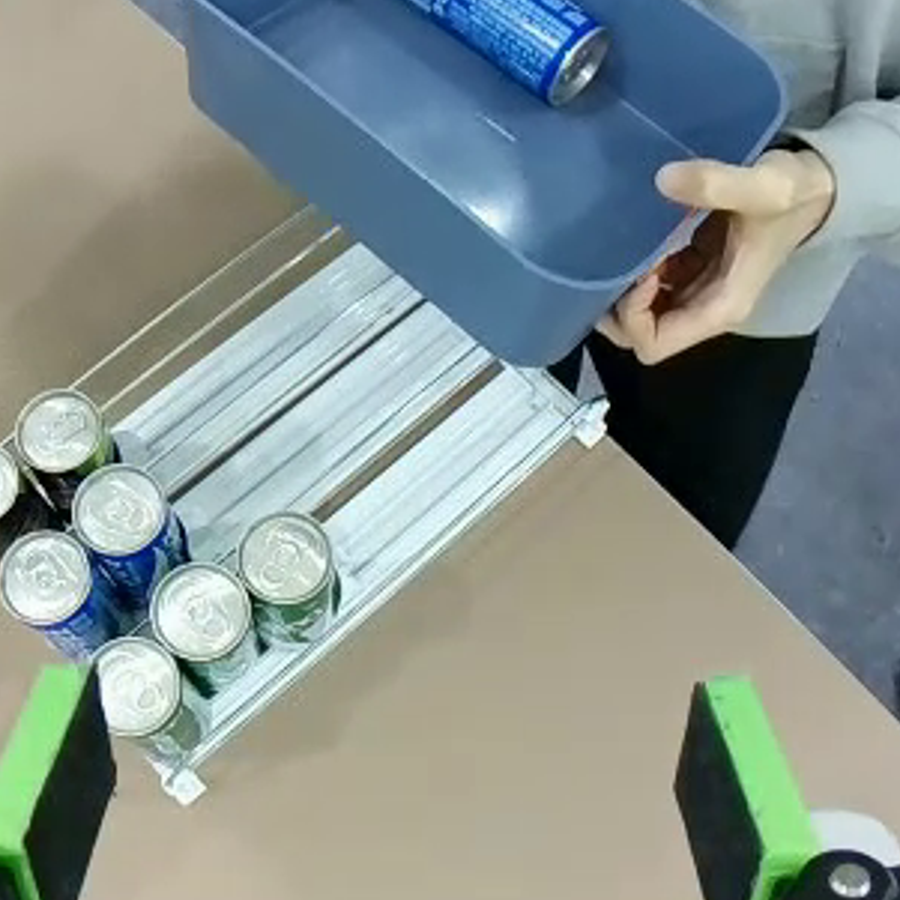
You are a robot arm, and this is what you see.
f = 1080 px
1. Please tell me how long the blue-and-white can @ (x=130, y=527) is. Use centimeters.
6.7cm.
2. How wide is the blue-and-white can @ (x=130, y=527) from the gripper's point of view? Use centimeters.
4.6cm.
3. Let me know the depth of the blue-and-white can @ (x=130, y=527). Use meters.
0.559m.
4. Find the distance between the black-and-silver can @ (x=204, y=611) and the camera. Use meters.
0.546m.
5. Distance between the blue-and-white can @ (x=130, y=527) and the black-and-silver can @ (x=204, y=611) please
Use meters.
0.061m.
